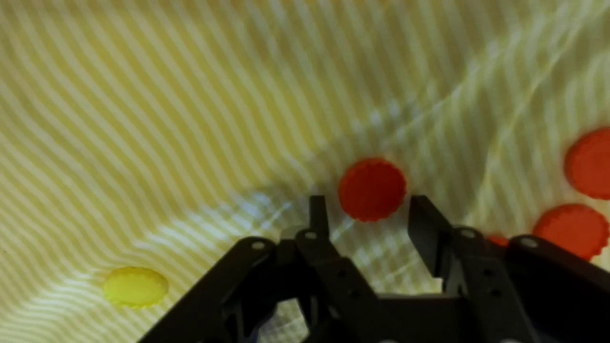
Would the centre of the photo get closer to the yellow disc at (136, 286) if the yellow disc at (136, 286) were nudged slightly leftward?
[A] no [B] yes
A
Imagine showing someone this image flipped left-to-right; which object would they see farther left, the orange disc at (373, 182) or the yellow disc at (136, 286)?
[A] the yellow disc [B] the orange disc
B
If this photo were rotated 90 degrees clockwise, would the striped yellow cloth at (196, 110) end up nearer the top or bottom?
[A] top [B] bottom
A
